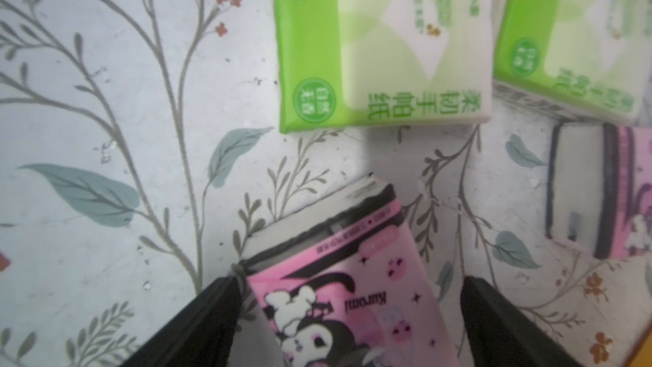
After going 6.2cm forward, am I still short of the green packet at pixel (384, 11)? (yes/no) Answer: no
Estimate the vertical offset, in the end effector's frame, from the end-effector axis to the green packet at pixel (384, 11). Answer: Up 8.6cm.
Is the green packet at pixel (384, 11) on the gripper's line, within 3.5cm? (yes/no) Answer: no
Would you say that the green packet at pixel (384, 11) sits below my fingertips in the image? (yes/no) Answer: No.
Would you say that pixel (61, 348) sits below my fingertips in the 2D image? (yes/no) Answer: Yes.
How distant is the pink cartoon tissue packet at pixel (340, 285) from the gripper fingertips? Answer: 2.1cm.
